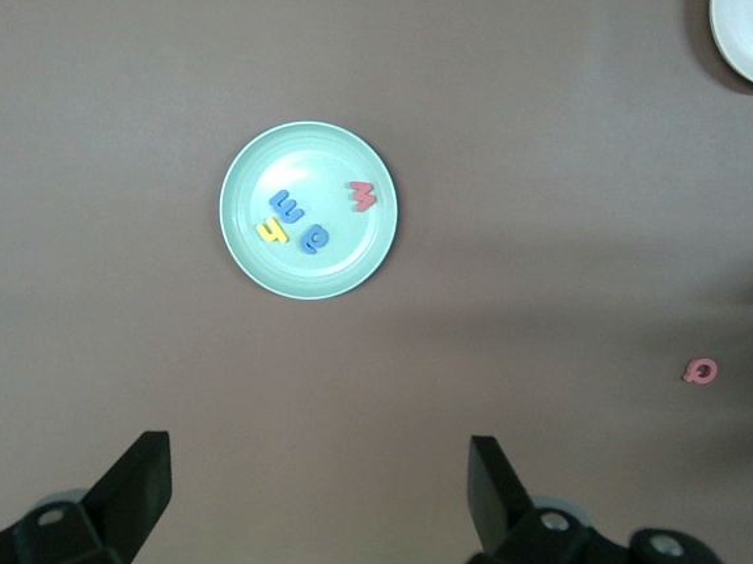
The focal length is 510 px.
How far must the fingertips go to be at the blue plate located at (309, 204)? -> Roughly 443 mm.
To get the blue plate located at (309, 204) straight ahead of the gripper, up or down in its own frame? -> Up.
